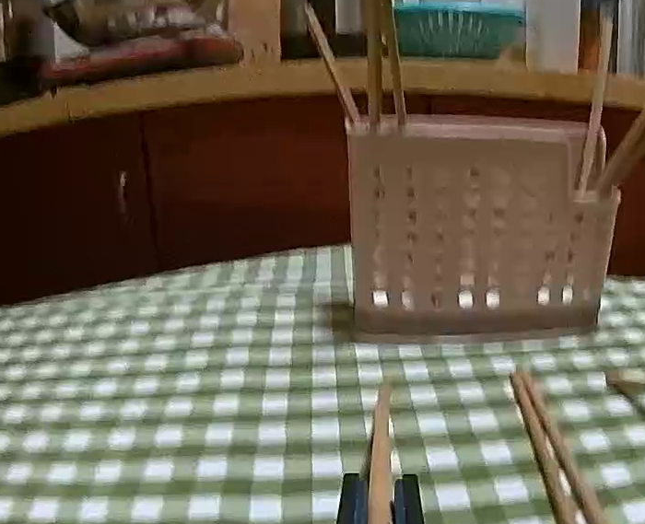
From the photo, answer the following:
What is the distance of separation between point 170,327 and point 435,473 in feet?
0.82

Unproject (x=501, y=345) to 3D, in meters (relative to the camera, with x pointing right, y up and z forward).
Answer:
(0.124, -0.057, 0.378)

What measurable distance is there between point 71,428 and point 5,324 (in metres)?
0.21

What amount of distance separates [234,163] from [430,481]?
558 mm

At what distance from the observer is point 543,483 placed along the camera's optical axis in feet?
0.80

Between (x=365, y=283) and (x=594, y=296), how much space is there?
0.17 meters

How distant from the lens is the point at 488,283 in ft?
1.20

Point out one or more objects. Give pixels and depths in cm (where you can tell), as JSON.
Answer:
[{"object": "beige perforated utensil holder", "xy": [479, 238], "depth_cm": 35.5}, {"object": "green-checked tablecloth", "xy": [106, 459], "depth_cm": 28.1}, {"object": "wooden chopstick", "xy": [380, 468]}]

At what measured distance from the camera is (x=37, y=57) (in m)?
0.92

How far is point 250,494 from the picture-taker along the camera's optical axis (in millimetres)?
253

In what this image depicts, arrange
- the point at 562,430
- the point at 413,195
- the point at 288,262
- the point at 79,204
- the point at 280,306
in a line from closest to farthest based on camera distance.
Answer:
the point at 562,430
the point at 413,195
the point at 280,306
the point at 288,262
the point at 79,204

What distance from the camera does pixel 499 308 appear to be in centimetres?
37.3

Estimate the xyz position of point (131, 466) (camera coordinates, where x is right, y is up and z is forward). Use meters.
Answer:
(-0.104, -0.104, 0.275)

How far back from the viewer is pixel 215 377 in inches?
14.03

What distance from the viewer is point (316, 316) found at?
434mm

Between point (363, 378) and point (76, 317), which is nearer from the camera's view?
point (363, 378)

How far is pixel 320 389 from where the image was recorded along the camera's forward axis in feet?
1.11

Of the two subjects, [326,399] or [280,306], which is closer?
[326,399]
